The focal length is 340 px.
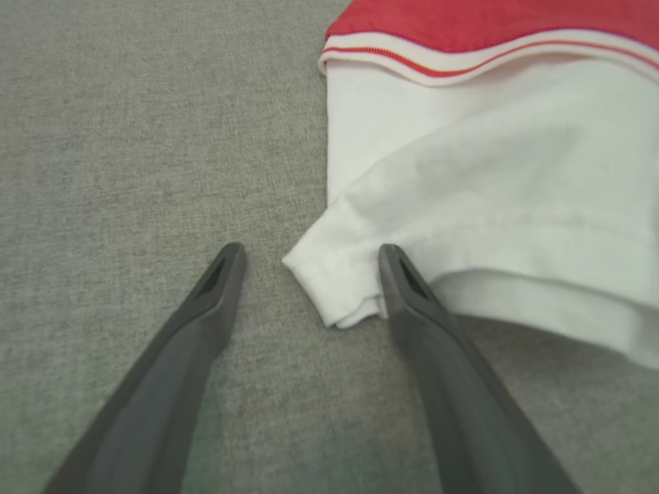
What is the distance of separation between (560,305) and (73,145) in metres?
0.147

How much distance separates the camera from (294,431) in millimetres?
80

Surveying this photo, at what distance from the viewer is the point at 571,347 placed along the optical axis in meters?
0.097

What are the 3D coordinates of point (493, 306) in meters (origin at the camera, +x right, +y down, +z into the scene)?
(0.035, 0.013, 0.076)

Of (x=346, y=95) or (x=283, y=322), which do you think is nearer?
(x=283, y=322)

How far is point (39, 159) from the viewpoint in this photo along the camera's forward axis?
0.340 ft

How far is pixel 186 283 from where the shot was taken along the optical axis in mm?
91

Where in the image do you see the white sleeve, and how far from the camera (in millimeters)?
(515,206), 80 millimeters

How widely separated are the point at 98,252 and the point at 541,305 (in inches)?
4.38

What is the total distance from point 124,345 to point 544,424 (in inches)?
4.24

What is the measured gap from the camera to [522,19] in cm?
12.4

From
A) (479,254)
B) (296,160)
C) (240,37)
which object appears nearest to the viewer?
(479,254)

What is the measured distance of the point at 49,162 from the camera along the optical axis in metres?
0.103

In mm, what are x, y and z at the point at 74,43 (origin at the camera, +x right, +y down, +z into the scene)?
(-116, -93, 137)

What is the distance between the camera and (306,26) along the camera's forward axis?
0.521 feet

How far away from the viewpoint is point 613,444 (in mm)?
88

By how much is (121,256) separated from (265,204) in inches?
1.76

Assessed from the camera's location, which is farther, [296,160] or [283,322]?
[296,160]
